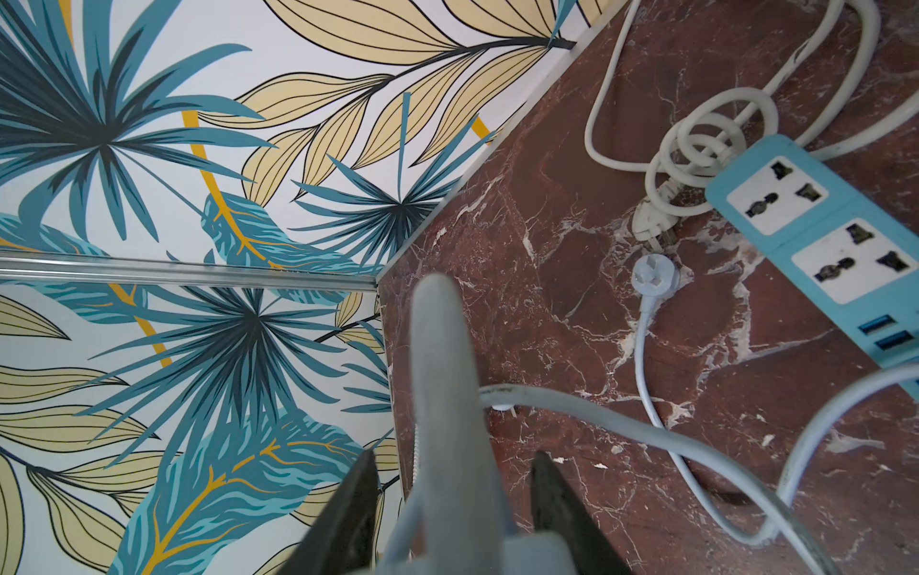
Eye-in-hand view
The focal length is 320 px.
Query: What's the forward offset of the power strip from the fingertips along the tool axis? Tell me briefly.
Result: Around 4.7 inches to go.
Query: The plug near 655,276 closer than 6.1 inches to the fingertips? Answer yes or no.
Result: No.
Query: how much do we translate the arm in the plane normal to the approach direction to target the power strip
Tell me briefly.
Result: 8.4 inches to the right and 0.8 inches up.
